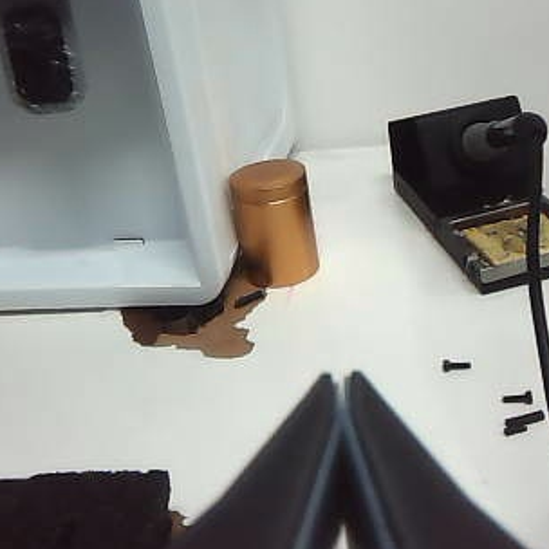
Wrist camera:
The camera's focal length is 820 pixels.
how wide would u say the copper-coloured cylinder is
[m] Answer in a sentence. A grasp on the copper-coloured cylinder requires a jaw opening of about 0.043 metres.
In the real world, how long is the copper-coloured cylinder? [m] Answer in a sentence. At its longest, the copper-coloured cylinder measures roughly 0.075 metres.
